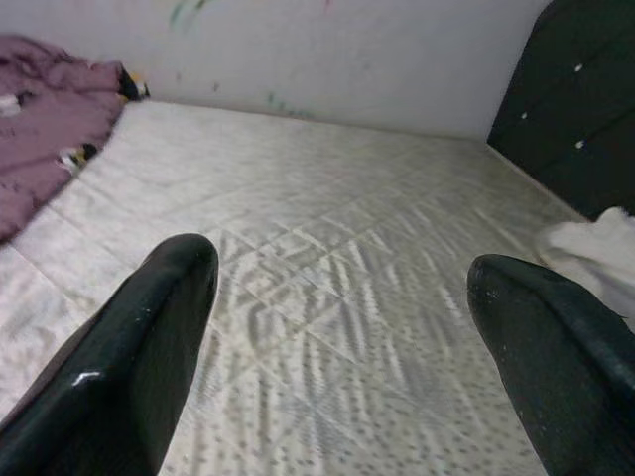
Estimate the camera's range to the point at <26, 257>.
63.4cm
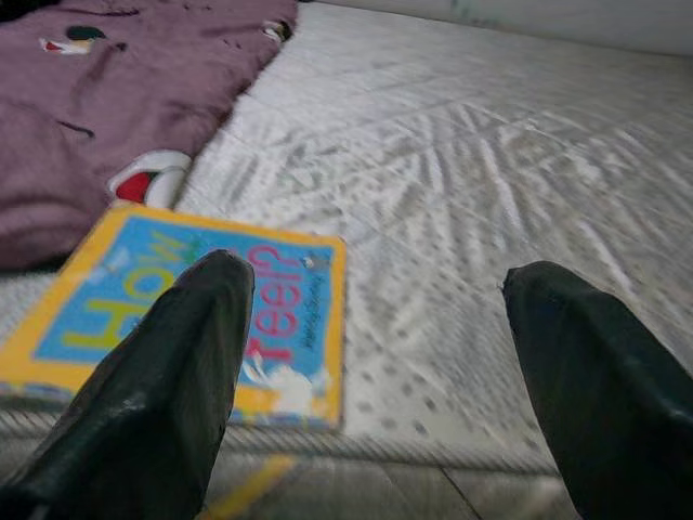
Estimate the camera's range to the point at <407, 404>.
26.4cm
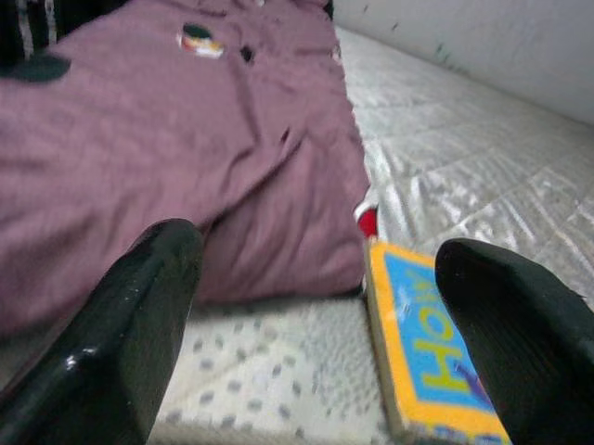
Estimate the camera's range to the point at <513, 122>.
106.7cm
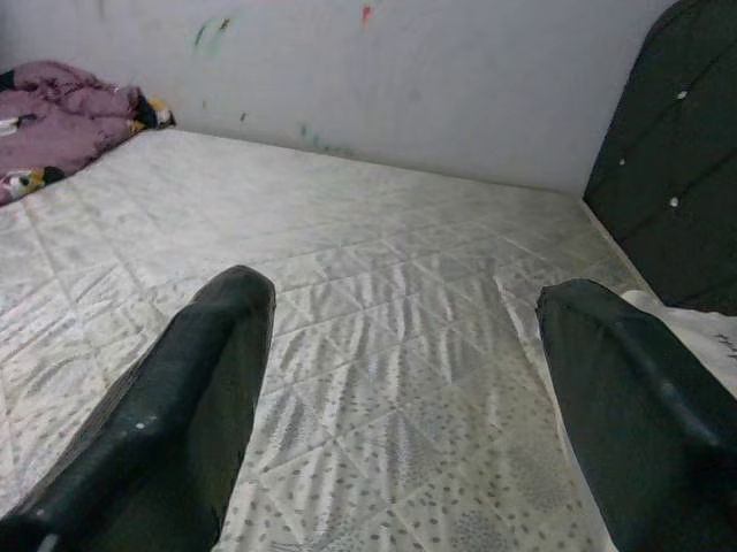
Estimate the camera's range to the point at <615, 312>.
7.9cm
